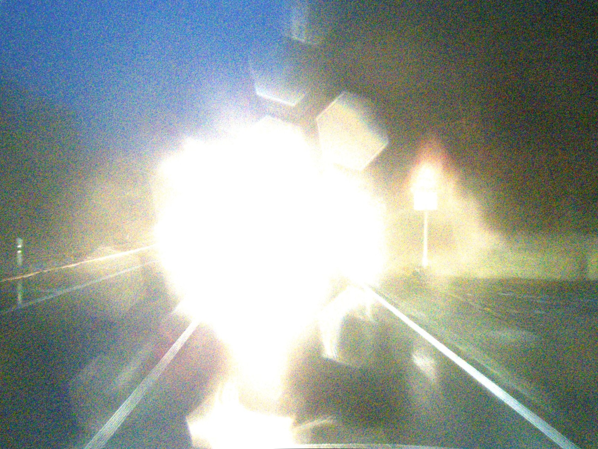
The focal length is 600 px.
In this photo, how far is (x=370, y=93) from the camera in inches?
1165

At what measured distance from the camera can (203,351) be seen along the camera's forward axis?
763 centimetres

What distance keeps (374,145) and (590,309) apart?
955 inches

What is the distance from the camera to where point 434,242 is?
17.8m

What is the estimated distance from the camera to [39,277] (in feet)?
59.3

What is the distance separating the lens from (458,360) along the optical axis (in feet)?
22.9

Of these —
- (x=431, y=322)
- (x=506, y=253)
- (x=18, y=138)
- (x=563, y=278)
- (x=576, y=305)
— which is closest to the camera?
(x=431, y=322)

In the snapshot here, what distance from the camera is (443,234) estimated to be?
60.5 ft

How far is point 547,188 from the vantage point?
1680cm

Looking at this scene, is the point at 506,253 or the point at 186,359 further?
the point at 506,253

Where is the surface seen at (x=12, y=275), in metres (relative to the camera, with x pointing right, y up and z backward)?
(-7.95, -1.35, -17.09)

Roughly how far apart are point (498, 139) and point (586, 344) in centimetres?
1353

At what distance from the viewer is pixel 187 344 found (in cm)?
802

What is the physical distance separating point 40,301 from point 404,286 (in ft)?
27.5

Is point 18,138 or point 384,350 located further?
point 18,138

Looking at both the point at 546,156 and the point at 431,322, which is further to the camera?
the point at 546,156

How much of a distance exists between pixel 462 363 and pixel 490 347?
863 millimetres

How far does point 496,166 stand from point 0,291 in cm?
1435

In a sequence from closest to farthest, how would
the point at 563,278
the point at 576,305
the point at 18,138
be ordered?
the point at 576,305
the point at 563,278
the point at 18,138

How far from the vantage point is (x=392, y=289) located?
13809 millimetres

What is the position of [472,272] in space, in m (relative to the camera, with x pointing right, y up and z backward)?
(4.72, -1.25, -16.29)

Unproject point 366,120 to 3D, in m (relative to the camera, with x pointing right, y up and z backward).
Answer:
(3.59, 5.27, -31.96)

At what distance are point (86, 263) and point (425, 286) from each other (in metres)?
13.7
